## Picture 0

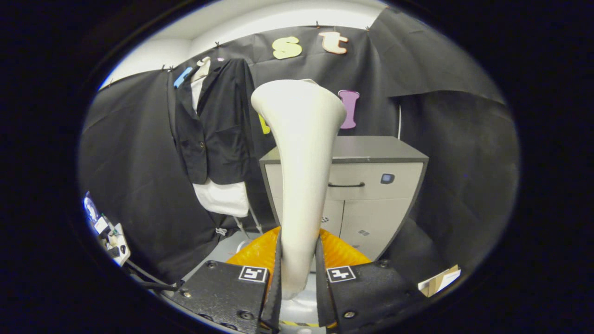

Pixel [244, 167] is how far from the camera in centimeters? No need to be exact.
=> 55 centimeters
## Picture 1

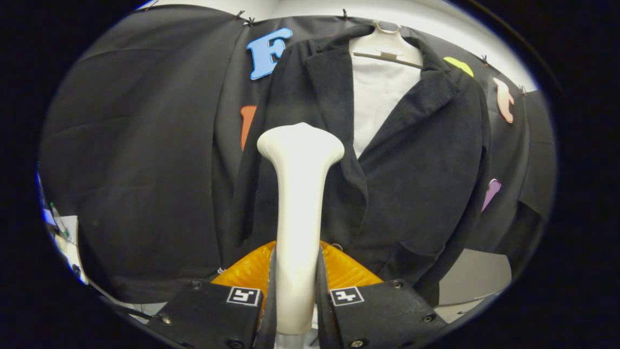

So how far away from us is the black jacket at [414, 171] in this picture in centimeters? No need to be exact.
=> 21 centimeters
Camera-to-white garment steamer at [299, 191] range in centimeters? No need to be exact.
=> 13 centimeters
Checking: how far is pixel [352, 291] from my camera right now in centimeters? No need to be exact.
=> 6 centimeters
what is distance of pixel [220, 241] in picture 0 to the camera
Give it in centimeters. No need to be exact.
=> 133 centimeters
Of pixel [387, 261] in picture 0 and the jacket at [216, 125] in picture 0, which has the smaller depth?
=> pixel [387, 261] in picture 0
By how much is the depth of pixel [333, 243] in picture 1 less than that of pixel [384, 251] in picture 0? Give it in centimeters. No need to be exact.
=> 33 centimeters
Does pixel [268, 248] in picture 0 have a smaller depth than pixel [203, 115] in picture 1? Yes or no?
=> yes
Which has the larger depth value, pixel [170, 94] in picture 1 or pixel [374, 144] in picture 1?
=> pixel [170, 94] in picture 1
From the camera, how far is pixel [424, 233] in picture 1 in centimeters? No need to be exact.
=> 20 centimeters
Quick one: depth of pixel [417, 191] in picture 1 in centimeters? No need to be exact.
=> 21 centimeters
